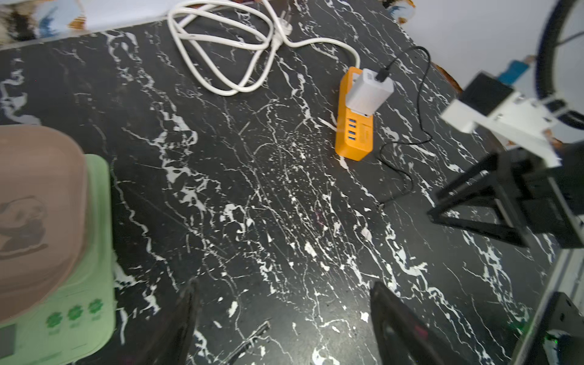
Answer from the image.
1. What's the z-distance of the spot at pixel <269, 351> from the camera (inches)?
8.9
2. For the spot at pixel <450, 268> and the spot at pixel <492, 207>, which is farther from the camera?
spot at pixel <450, 268>
3. Determine the distance from the spot at pixel <492, 207> to the spot at pixel <269, 351>. Measure in inches.
10.6
